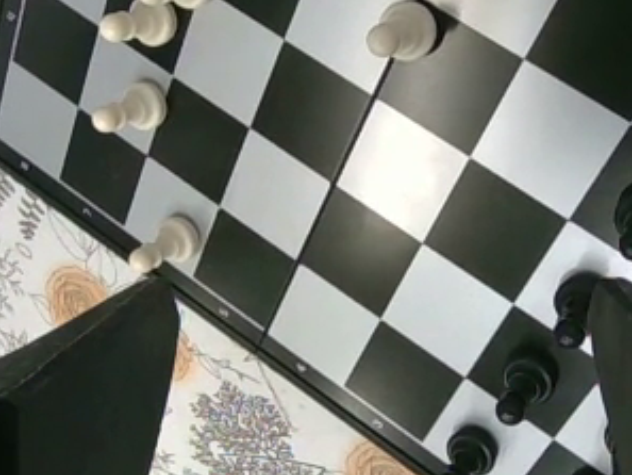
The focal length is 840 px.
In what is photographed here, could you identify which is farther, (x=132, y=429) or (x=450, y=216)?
(x=450, y=216)

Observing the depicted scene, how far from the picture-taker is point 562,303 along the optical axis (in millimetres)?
223

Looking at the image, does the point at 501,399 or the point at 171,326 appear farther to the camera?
the point at 501,399

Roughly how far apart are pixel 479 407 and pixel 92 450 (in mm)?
166

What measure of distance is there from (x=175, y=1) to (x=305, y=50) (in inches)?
1.64

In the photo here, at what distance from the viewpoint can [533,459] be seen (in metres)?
0.255

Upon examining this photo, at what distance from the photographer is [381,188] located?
0.805 ft

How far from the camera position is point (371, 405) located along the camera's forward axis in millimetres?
278

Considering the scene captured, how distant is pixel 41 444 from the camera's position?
0.321 ft

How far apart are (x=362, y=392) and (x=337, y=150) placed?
0.273ft

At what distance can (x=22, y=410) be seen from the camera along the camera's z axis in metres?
0.093

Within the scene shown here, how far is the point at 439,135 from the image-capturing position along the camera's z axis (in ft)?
0.754

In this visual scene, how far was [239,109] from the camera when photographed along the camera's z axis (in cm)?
26.0

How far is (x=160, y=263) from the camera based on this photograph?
282 millimetres

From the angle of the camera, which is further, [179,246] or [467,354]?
[179,246]

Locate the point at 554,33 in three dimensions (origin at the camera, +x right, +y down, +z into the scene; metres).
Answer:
(0.060, -0.051, 0.203)

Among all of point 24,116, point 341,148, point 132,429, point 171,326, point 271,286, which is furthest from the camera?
point 24,116

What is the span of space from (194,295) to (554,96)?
0.148 m

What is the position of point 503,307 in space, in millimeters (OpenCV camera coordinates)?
(55, 20, 240)

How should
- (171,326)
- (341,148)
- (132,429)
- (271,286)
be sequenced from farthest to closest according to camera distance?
(271,286) > (341,148) > (171,326) > (132,429)

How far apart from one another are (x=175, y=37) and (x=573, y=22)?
0.125 m

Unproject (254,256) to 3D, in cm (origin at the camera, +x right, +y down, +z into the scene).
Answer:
(-2.0, 0.6, 27.9)
